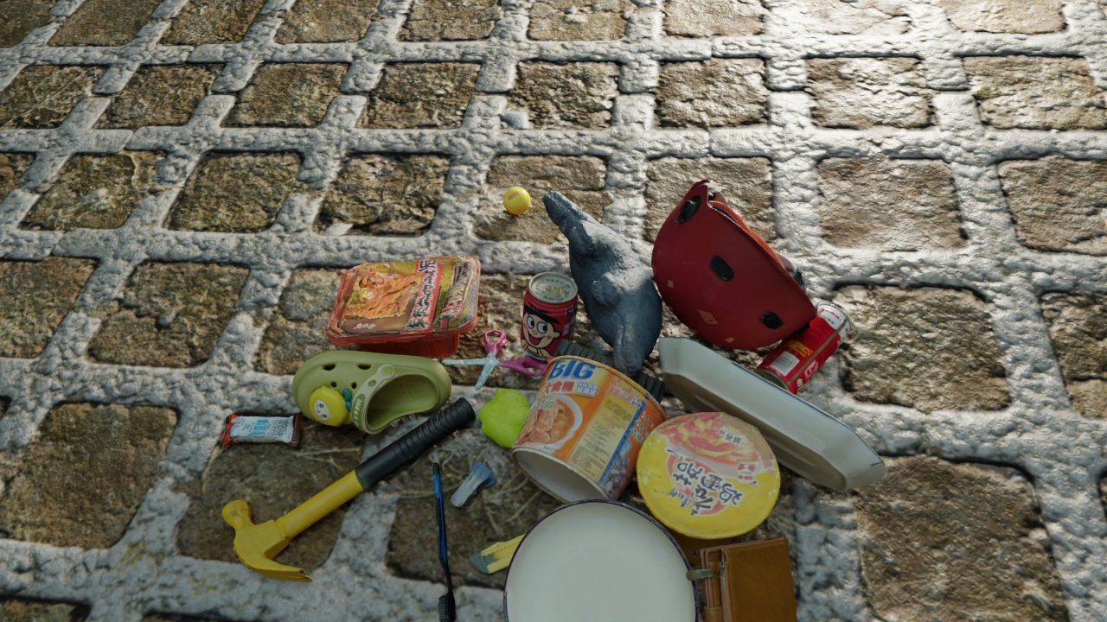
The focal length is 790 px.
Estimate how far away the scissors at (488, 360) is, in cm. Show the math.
Edges: (441, 360), (546, 365)
True size across the line of sight ≈ 12.9 cm
Apparent size = √((546 - 441)² + (365 - 360)²) = 105 px
Depth = focal length · true size / apparent size = 790 · 12.9 / 105 = 97.1 cm
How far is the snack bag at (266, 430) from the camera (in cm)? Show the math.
Edges: (225, 430), (301, 430)
True size across the line of sight ≈ 9.2 cm
Apparent size = 301 - 225 = 76 px
Depth = focal length · true size / apparent size = 790 · 9.2 / 76 = 95.6 cm
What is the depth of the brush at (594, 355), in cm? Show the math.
Edges: (559, 345), (664, 393)
True size across the line of sight ≈ 13.8 cm
Apparent size = √((664 - 559)² + (393 - 345)²) = 115 px
Depth = focal length · true size / apparent size = 790 · 13.8 / 115 = 94.8 cm
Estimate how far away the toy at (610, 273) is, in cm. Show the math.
Edges: (554, 191), (633, 377)
True size across the line of sight ≈ 25.1 cm
Apparent size = √((633 - 554)² + (377 - 191)²) = 202 px
Depth = focal length · true size / apparent size = 790 · 25.1 / 202 = 98.2 cm
